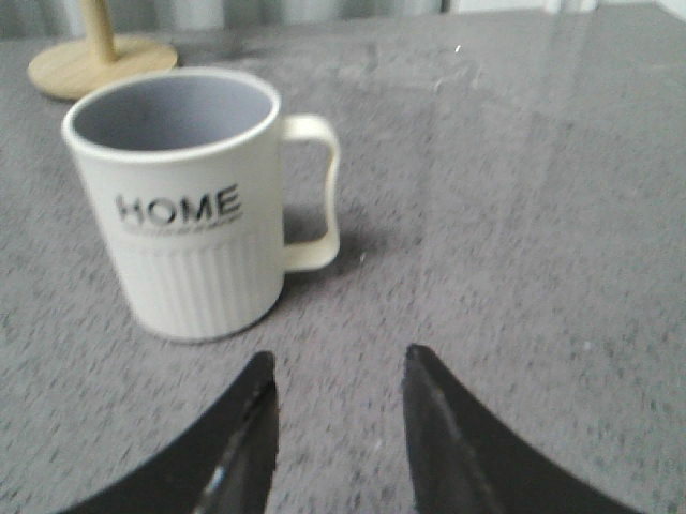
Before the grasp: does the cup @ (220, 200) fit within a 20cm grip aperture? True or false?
True
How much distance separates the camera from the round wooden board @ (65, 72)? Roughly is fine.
46cm
